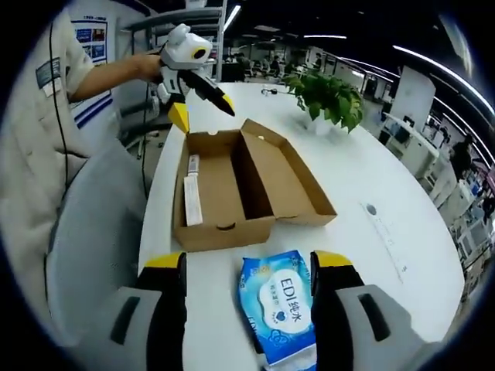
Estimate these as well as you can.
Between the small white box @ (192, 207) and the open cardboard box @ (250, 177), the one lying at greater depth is the open cardboard box.
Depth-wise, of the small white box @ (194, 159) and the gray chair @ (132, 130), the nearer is the small white box.
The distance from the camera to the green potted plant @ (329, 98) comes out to 51.6 centimetres.
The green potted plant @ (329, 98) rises 25.3 centimetres from the tabletop.
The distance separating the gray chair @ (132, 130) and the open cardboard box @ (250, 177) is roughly 196.5 centimetres.
